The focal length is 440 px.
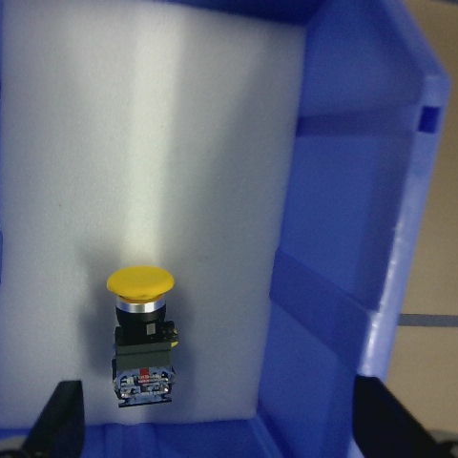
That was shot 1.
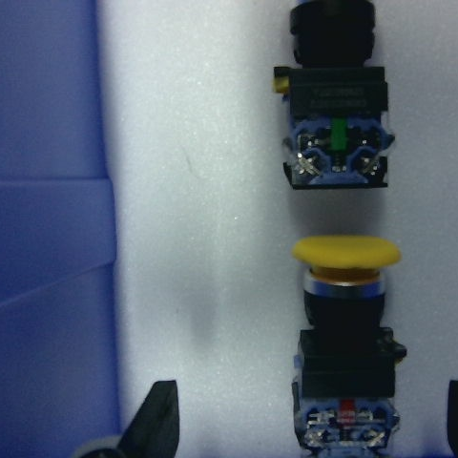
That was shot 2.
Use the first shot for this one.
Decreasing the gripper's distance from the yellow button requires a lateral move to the left.
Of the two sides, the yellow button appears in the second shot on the right.
